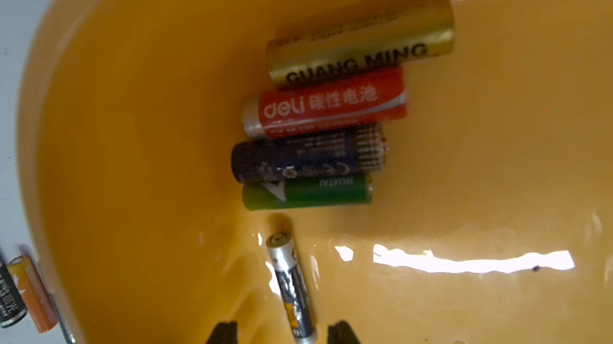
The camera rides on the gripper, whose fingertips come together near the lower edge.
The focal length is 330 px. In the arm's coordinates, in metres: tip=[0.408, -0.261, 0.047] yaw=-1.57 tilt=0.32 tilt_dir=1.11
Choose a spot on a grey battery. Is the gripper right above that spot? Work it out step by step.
Grey battery: pixel (279, 244)
Spot straight below the gripper: (308, 264)
Gap right in the picture ~ -0.010 m
Gap up in the picture ~ 0.011 m
Picture right, in the arm's axes = (cos(yaw), sin(yaw)) = (cos(-1.57), sin(-1.57)) = (0.001, -1.000)
Picture up, in the arm's axes = (-sin(yaw), cos(yaw)) = (1.000, 0.001)
Move = gap right * picture right + gap up * picture up = -0.010 * (0.001, -1.000) + 0.011 * (1.000, 0.001) = (0.011, 0.010) m
Goal = tip + move = (0.408, -0.261) + (0.011, 0.010) = (0.419, -0.251) m
Distance to move = sqrt(0.011**2 + 0.010**2) = 0.015 m
Lined up (within 0.02 m)? 0.015 < 0.02, so yes
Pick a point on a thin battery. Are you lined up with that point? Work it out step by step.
Thin battery: pixel (302, 193)
Spot straight below the gripper: (308, 264)
Gap right in the picture ~ 0.000 m
Gap up in the picture ~ 0.034 m
Picture right, in the arm's axes = (cos(yaw), sin(yaw)) = (cos(-1.57), sin(-1.57)) = (0.001, -1.000)
Picture up, in the arm's axes = (-sin(yaw), cos(yaw)) = (1.000, 0.001)
Move = gap right * picture right + gap up * picture up = 0.000 * (0.001, -1.000) + 0.034 * (1.000, 0.001) = (0.034, 0.000) m
Goal = tip + move = (0.408, -0.261) + (0.034, 0.000) = (0.442, -0.261) m
Distance to move = sqrt(0.034**2 + 0.000**2) = 0.034 m
Lined up (within 0.02 m)? 0.034 >= 0.02, so no
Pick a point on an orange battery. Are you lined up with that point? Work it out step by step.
Orange battery: pixel (29, 286)
Spot straight below the gripper: (308, 264)
Gap right in the picture ~ -0.160 m
Gap up in the picture ~ -0.048 m
Picture right, in the arm's axes = (cos(yaw), sin(yaw)) = (cos(-1.57), sin(-1.57)) = (0.001, -1.000)
Picture up, in the arm's axes = (-sin(yaw), cos(yaw)) = (1.000, 0.001)
Move = gap right * picture right + gap up * picture up = -0.160 * (0.001, -1.000) + (-0.048) * (1.000, 0.001) = (-0.048, 0.160) m
Goal = tip + move = (0.408, -0.261) + (-0.048, 0.160) = (0.360, -0.101) m
Distance to move = sqrt((-0.048)**2 + 0.160**2) = 0.167 m
Lined up (within 0.02 m)? 0.167 >= 0.02, so no
